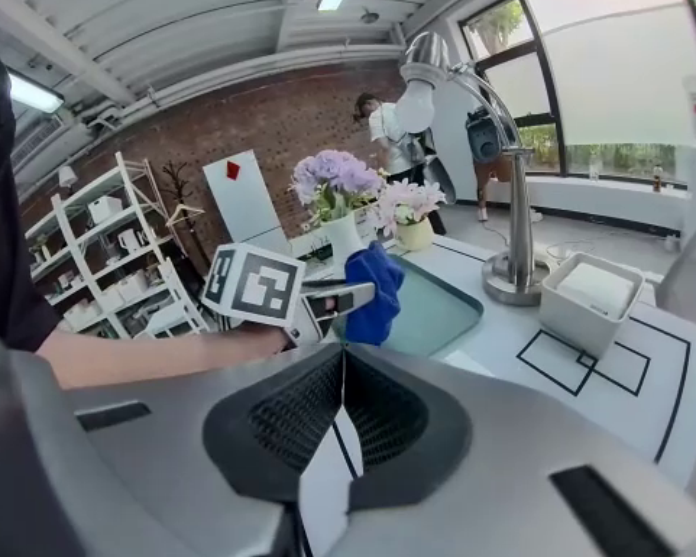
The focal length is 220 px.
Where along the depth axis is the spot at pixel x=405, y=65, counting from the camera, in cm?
17.1
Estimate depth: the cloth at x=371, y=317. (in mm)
314
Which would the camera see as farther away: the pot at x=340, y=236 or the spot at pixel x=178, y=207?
spot at pixel x=178, y=207
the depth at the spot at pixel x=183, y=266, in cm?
220.6
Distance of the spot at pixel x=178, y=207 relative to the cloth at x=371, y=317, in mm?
2500
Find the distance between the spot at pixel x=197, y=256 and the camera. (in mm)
2449
